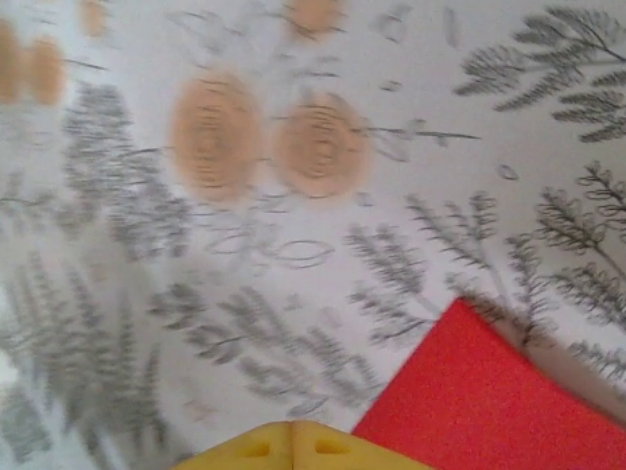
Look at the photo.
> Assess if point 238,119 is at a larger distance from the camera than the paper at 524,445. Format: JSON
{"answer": true}
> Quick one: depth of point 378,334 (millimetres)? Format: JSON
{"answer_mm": 147}
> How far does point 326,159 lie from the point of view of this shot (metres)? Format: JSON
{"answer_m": 0.149}
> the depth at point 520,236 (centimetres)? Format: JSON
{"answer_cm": 12.2}
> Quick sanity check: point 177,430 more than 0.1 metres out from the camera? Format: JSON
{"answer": true}
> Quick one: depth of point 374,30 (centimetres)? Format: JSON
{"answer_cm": 13.5}
